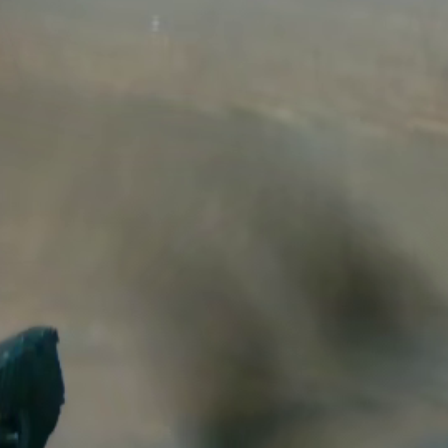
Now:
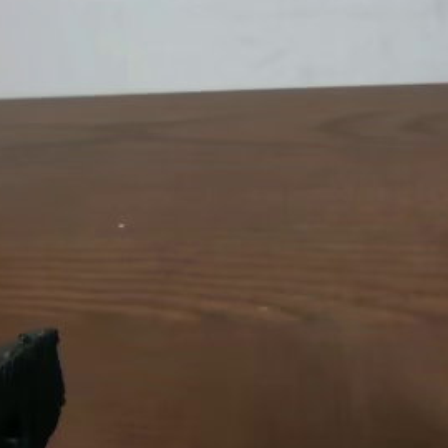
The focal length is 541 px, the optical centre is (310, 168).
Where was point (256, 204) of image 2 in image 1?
[280, 14]
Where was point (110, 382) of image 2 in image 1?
[156, 154]
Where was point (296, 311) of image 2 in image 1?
[309, 117]
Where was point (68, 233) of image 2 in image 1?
[106, 18]
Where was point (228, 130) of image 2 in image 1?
out of view
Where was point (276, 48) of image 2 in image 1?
out of view
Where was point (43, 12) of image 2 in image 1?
out of view
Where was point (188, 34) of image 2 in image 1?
out of view
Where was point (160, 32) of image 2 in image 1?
out of view
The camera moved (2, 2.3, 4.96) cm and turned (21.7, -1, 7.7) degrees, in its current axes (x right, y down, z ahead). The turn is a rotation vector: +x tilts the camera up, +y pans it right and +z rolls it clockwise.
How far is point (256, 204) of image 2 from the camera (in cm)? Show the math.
In image 1: (280, 14)
Lens distortion: small
With the camera's turn undone = (280, 14) rotated by (-21.7, 1, -7.7) degrees = (284, 227)
Shift in x = 284 - 256 = 28 px
Pixels from centre = 284 - 310 = -26 px
Depth = (focal length * move right - pixels from centre * move ahead) / shift = (541 * 2 - (-26) * 4.96) / 28 = (1082 - (-128.96)) / 28 = 1210.96 / 28 = 43.2 cm
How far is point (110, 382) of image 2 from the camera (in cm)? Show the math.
In image 1: (156, 154)
Lens distortion: small
With the camera's turn undone = (156, 154) rotated by (-21.7, 1, -7.7) degrees = (169, 389)
Shift in x = 169 - 110 = 59 px
Pixels from centre = 169 - 310 = -141 px
Depth = (focal length * move right - pixels from centre * move ahead) / shift = (541 * 2 - (-141) * 4.96) / 59 = (1082 - (-699.36)) / 59 = 1781.36 / 59 = 30.2 cm
